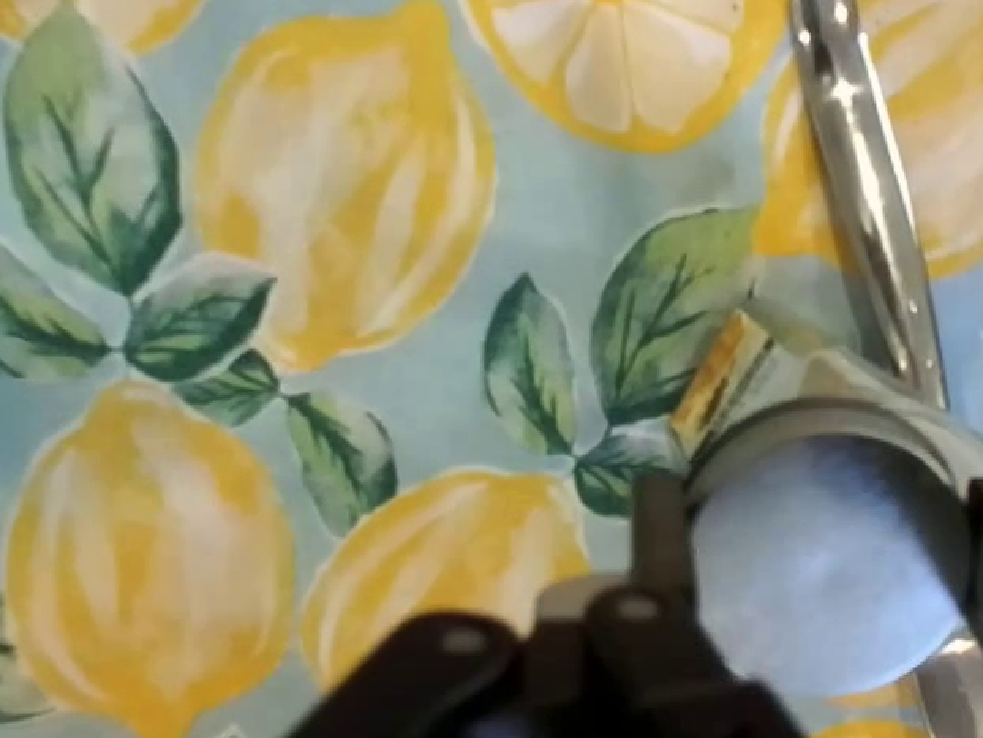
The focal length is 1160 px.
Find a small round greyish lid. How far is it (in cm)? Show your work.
Pixel: (827, 530)
Opposite edges: (825, 404), (834, 696)
Size in the image = sqrt((834 - 825)**2 + (696 - 404)**2) = 292 px
Physical size ~ 4.4 cm
Depth = focal length * physical size / size in the image = 1160 * 4.4 / 292 = 17.5 cm
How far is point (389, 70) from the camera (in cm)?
26.0
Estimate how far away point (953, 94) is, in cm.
26.8
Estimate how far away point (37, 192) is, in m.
0.26
